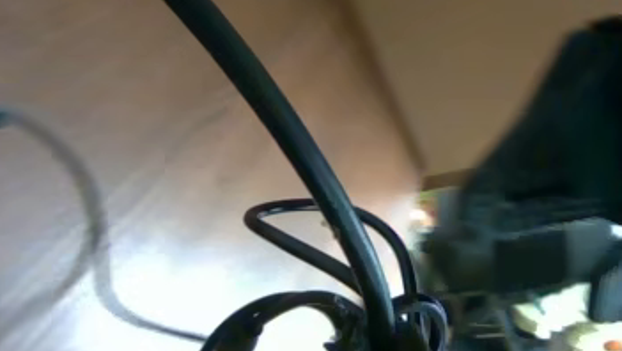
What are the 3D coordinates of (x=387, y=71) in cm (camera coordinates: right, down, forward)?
(13.0, -17.5, 95.4)

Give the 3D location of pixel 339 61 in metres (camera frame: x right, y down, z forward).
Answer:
(0.042, -0.162, 0.811)

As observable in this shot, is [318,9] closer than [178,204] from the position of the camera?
No

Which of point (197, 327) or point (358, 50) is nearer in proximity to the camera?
point (197, 327)

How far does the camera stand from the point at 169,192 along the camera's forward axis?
0.49 meters

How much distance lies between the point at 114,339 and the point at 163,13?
27.7 cm

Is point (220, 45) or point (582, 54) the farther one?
point (582, 54)

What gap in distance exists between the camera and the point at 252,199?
0.58 metres

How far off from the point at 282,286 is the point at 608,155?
461mm

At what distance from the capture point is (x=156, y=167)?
48.5 centimetres

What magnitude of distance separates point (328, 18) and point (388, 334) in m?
0.76

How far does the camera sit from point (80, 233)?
41.5 centimetres

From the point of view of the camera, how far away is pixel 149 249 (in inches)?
18.27

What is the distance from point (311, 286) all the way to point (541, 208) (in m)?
0.49

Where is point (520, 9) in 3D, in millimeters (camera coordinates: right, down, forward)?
(308, -245, 804)

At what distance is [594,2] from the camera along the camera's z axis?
0.76 m

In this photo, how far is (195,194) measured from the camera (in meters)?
0.52

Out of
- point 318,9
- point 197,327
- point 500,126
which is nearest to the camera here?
point 197,327

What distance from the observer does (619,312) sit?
0.409ft

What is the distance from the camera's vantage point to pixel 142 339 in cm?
44.3

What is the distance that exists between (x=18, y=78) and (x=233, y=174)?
0.21m

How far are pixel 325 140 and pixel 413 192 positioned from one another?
11.34 inches

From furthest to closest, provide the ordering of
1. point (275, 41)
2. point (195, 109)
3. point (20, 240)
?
point (275, 41), point (195, 109), point (20, 240)
